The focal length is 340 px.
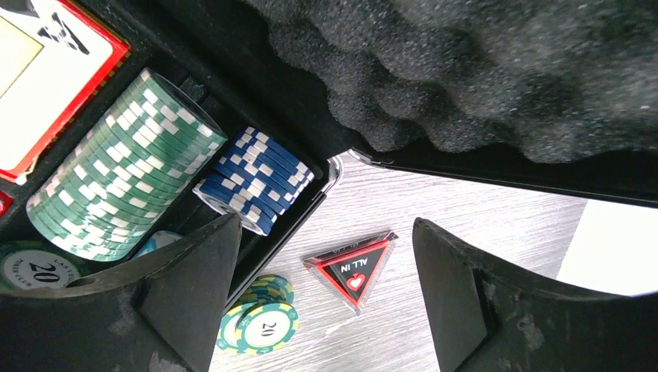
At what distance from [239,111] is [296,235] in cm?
10.5

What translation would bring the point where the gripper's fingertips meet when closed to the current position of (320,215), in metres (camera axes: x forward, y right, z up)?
(0.068, -0.004, -0.001)

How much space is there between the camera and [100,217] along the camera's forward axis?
11.9 centimetres

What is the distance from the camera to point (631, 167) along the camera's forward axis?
84 millimetres

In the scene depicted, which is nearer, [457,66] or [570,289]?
[570,289]

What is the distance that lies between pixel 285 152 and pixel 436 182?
14.5cm

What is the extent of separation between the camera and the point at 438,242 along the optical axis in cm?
11.5

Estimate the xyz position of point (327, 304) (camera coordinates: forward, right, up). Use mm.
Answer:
(252, -2, -88)

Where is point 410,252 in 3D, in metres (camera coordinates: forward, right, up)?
(0.267, 0.063, -0.052)

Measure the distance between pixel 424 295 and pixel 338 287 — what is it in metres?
0.117

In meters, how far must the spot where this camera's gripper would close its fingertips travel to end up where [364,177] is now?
0.078

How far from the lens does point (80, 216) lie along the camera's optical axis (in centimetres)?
11.7

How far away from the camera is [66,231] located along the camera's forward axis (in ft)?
0.385

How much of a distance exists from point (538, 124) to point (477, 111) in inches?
0.65

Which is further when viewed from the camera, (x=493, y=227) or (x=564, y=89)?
(x=493, y=227)

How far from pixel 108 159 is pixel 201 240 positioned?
0.045 m

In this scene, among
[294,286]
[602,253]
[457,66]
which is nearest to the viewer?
[457,66]

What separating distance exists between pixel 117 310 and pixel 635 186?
12.2cm

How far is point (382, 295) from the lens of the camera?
0.900 ft

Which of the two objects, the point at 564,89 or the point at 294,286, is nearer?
the point at 564,89

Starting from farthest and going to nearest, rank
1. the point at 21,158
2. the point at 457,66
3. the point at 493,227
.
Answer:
the point at 493,227 > the point at 21,158 > the point at 457,66

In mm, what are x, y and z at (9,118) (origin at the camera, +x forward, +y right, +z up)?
(114, -110, 23)

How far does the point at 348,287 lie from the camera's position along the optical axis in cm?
24.3

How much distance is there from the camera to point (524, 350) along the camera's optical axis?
0.065 meters

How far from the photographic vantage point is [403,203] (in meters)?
0.244

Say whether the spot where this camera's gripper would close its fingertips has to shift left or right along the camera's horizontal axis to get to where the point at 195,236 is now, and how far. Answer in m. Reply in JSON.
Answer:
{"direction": "left", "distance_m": 0.044}

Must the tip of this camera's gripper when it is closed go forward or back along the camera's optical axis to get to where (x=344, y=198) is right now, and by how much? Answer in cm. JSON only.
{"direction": "forward", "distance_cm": 7.1}
